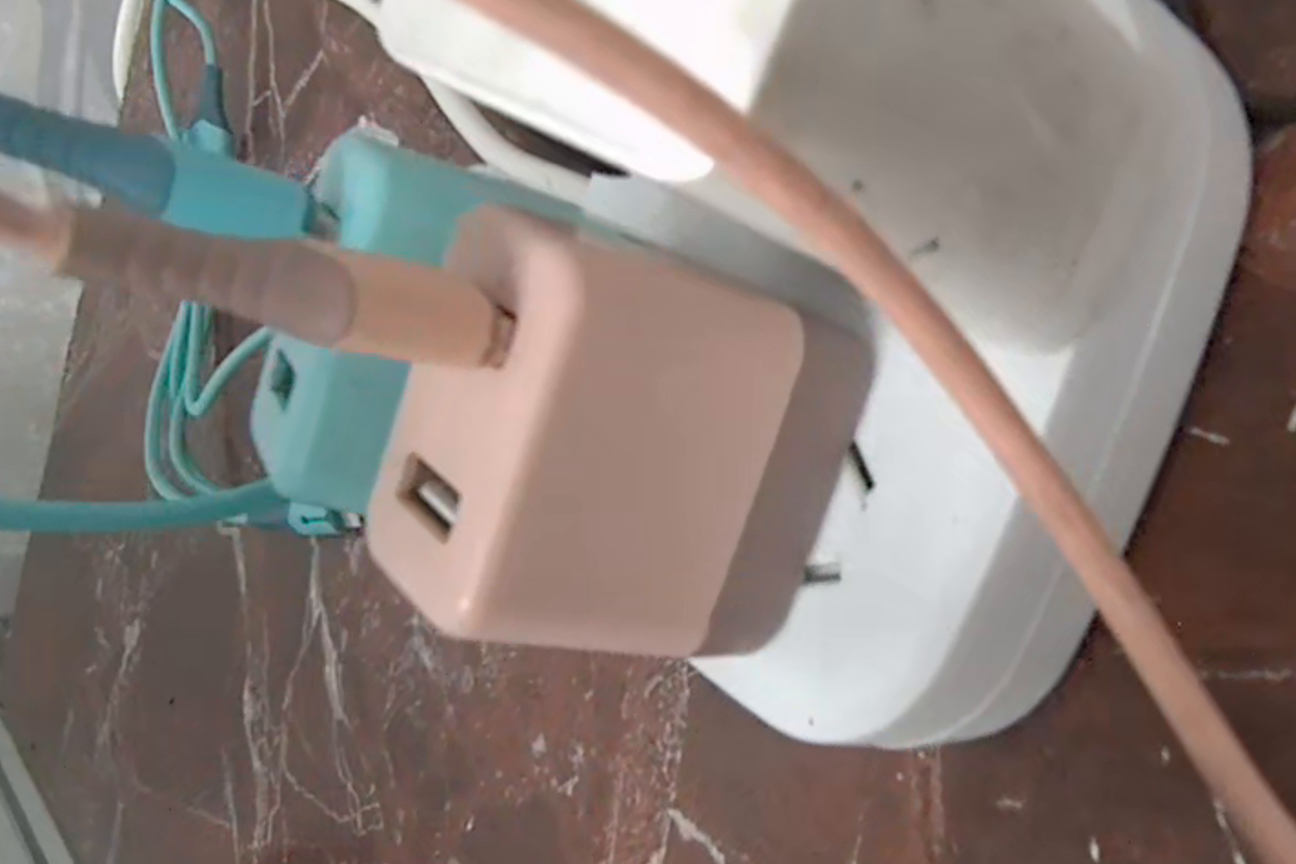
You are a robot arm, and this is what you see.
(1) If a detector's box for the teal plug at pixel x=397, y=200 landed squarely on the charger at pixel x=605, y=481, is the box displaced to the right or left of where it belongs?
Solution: Right.
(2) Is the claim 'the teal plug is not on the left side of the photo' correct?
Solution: No.
